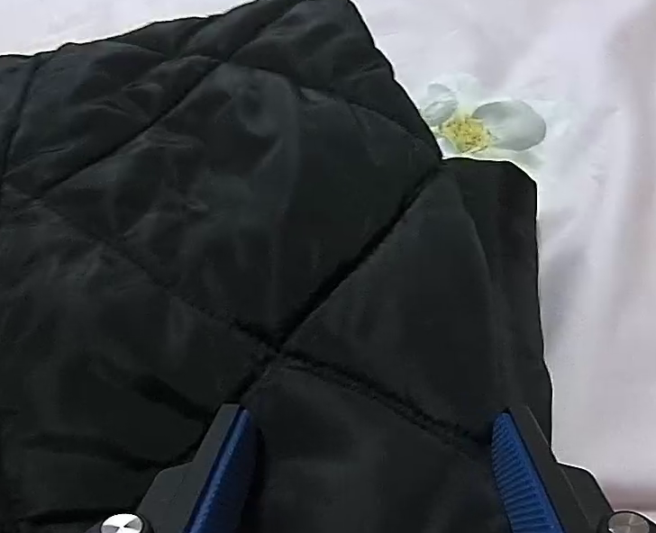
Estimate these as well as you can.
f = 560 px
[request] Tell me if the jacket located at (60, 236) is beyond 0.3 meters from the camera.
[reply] no
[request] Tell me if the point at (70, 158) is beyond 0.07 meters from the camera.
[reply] yes
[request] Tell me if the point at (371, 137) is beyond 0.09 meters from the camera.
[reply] yes
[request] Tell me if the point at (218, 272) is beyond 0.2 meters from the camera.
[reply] no
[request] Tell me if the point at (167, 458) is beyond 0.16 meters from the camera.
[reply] no
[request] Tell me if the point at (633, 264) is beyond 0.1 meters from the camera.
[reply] yes
